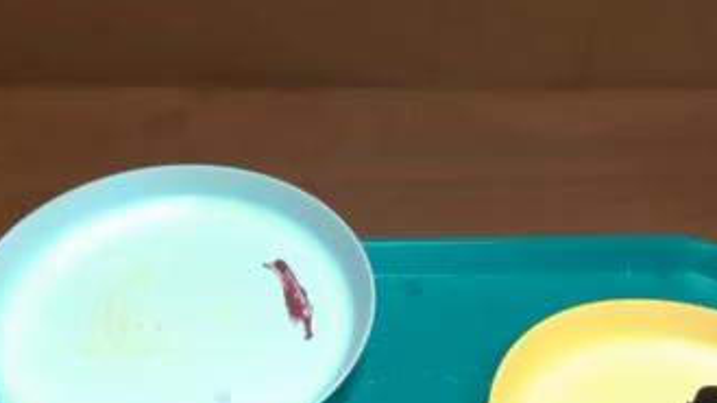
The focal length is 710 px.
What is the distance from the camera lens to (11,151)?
0.484 meters

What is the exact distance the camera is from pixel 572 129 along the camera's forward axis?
0.566 m

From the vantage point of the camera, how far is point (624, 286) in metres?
0.392

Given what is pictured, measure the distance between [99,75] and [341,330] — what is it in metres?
0.386

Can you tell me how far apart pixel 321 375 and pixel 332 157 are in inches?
8.59

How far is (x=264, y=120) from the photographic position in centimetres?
54.6

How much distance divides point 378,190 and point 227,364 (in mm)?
186

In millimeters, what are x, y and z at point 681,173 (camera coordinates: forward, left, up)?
(513, -231, 21)

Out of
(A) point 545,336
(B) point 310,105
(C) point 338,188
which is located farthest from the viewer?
(B) point 310,105

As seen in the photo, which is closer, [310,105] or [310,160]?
[310,160]

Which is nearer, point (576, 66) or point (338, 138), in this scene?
point (338, 138)

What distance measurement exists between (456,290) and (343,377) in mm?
108

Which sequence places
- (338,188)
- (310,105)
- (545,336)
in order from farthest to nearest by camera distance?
(310,105), (338,188), (545,336)

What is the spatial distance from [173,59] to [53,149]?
0.489ft

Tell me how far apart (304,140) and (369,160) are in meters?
0.053

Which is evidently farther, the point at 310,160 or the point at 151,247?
the point at 310,160

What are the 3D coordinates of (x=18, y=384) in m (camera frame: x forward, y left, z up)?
(0.295, 0.143, -0.077)

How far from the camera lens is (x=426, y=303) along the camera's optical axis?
37.3cm

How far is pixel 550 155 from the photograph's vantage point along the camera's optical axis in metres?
0.524

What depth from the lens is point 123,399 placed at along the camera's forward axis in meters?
0.300

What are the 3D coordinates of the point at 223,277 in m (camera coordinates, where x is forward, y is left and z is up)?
(0.360, 0.069, -0.038)

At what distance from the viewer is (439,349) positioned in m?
0.345

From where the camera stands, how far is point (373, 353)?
0.339m
